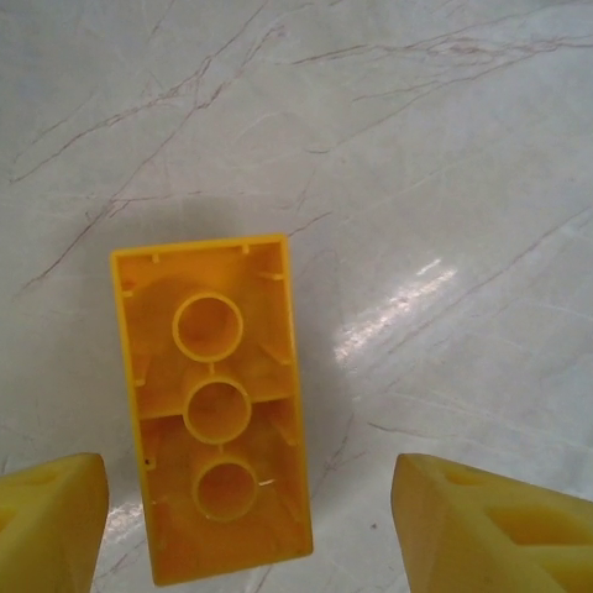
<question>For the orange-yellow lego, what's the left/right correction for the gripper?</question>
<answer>0.7 centimetres to the left</answer>
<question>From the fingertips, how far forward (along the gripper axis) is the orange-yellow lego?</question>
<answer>1.0 centimetres</answer>
